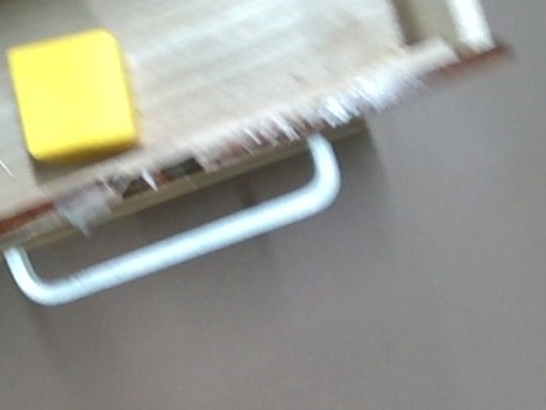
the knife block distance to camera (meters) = no knife block in view
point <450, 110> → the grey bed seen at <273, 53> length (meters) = grey bed not found
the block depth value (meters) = 0.309
